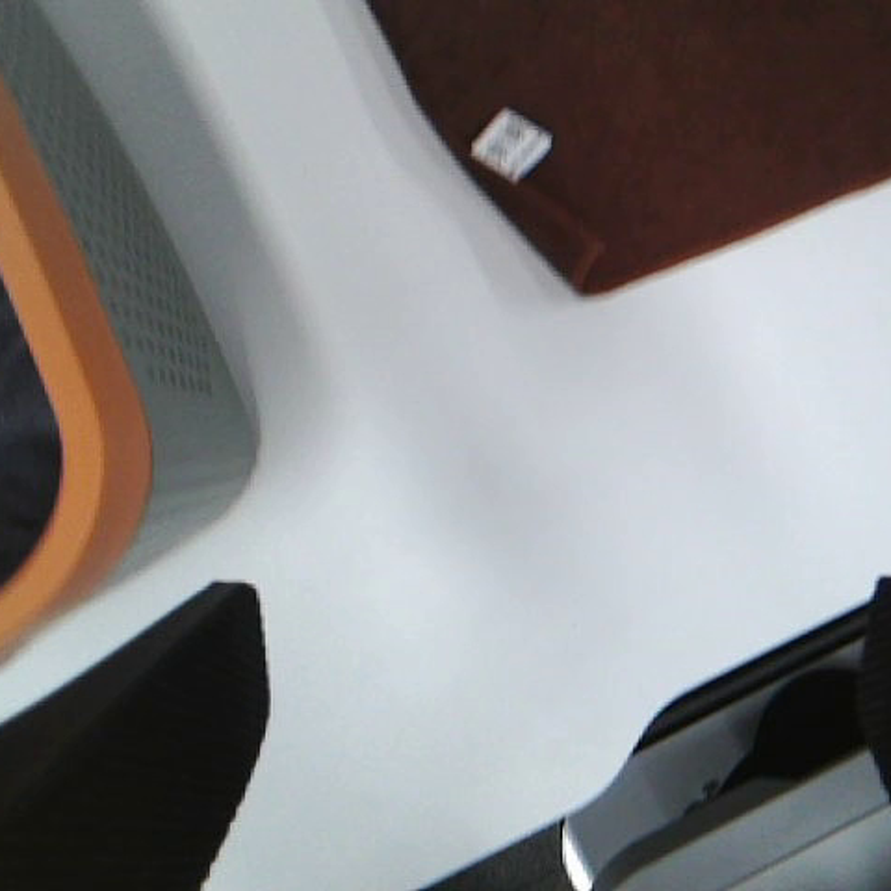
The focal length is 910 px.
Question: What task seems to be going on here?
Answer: Possibly handling or putting away laundry

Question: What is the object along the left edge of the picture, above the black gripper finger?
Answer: It is a grey basket or bin with an orange rim and a pattern of small holes on its side.

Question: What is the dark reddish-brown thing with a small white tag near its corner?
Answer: It is a brown cloth, probably a towel.

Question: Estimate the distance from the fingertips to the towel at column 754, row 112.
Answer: 36.4cm.

